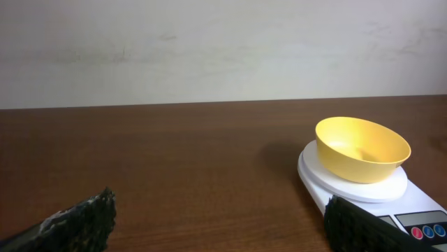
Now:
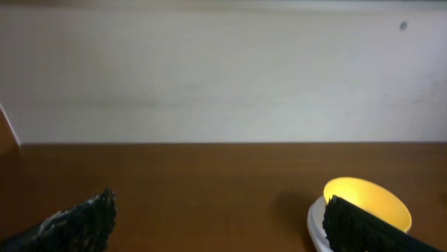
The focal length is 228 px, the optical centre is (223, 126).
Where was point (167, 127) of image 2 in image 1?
[140, 85]
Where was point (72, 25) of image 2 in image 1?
out of view
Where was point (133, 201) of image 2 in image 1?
[100, 158]
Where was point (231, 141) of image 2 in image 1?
[213, 101]
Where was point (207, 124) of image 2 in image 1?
[186, 82]
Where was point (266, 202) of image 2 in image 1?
[252, 153]
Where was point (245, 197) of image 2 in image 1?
[229, 148]
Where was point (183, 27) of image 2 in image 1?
out of view
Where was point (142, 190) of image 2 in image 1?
[111, 147]
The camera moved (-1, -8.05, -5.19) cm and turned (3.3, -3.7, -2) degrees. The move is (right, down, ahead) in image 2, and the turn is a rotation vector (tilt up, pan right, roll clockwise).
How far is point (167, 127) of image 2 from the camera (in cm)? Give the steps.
Same point in image 1: (140, 85)
Lens distortion: small
Corrected for the turn = (140, 85) rotated by (-3.3, 3.7, 2) degrees = (158, 97)
Parallax in y = 97 - 127 = -30 px
Pixels from centre = 97 - 126 = -29 px
Depth = (focal length · move down - pixels from centre · move ahead) / parallax = (228 · (-8.05) - (-29) · (-5.19)) / (-30) = (-1835.4 - 150.51) / (-30) = -1985.91 / (-30) = 66.2 cm
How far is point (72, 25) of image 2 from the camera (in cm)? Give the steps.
Same point in image 1: out of view, so can't triangulate
Estimated depth ≈ 53.5 cm
